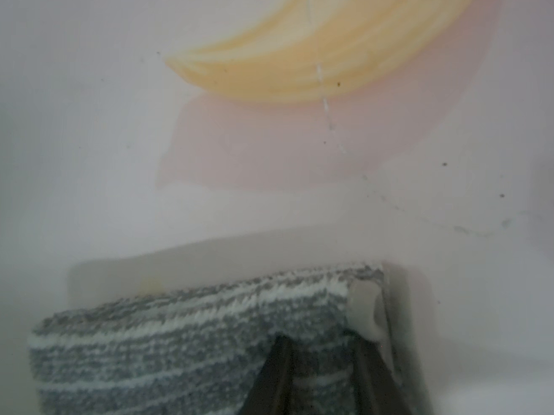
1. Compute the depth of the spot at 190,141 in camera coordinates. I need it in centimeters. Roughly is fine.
Close to 11 centimeters.
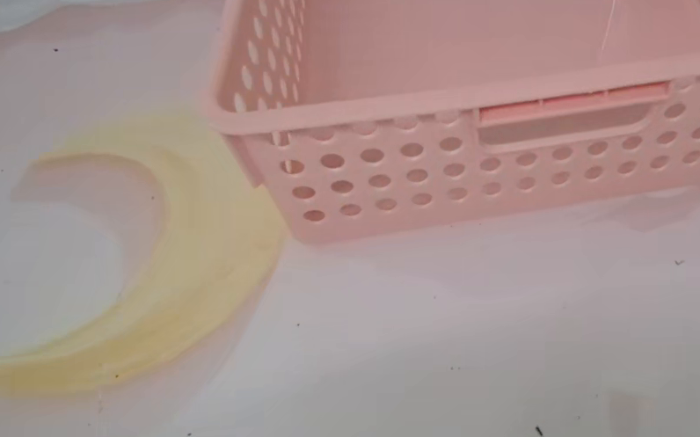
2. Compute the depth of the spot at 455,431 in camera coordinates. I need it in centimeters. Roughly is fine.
Close to 22 centimeters.
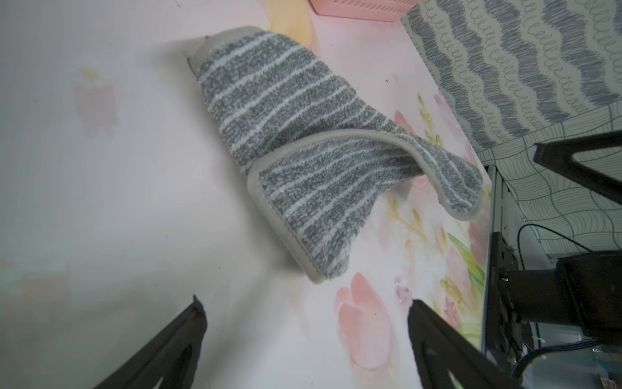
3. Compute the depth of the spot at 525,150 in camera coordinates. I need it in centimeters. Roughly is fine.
Close to 47 centimeters.
